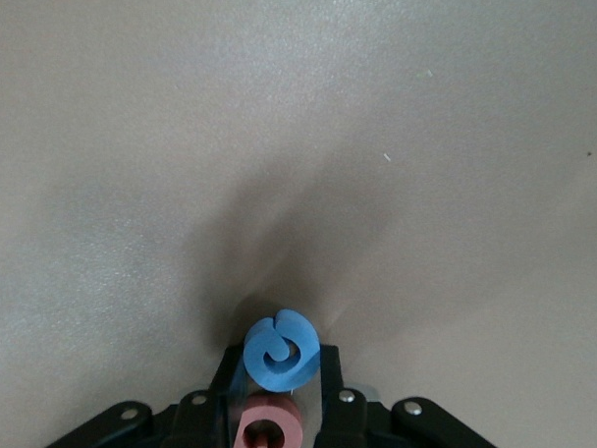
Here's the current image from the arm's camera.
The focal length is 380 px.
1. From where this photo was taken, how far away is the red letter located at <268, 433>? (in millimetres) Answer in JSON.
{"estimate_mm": 167}
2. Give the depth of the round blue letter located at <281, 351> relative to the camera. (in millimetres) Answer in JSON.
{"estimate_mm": 148}
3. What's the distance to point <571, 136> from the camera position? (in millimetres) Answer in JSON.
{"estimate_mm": 143}
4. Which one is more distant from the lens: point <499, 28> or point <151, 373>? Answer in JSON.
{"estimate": "point <151, 373>"}
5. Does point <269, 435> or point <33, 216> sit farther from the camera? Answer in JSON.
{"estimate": "point <269, 435>"}
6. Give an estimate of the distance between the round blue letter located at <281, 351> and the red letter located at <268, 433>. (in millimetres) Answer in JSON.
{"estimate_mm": 48}
